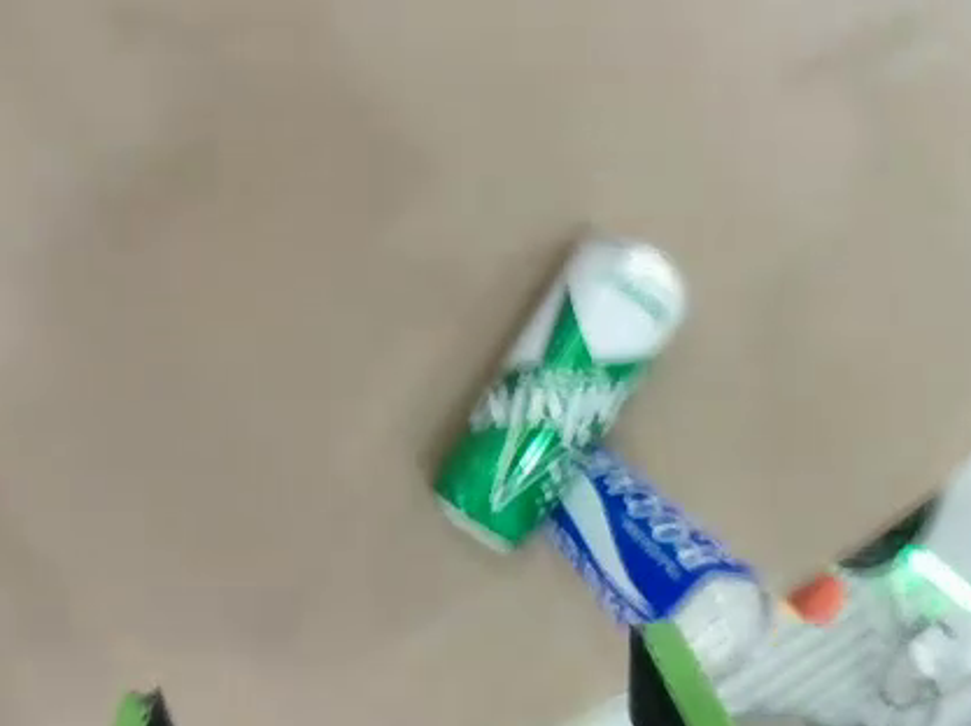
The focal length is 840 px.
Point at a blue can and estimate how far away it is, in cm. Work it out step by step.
Position in the image: (634, 545)
Edges: (603, 601), (681, 510)
Apparent span = √((681 − 603)² + (601 − 510)²) = 120 px
Real span ≈ 4.7 cm
Distance from the camera = focal length × real span / apparent span = 840 × 4.7 / 120 = 32.9 cm
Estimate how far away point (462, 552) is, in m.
0.41
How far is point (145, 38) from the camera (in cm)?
29.9
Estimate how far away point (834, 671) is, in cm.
69.1
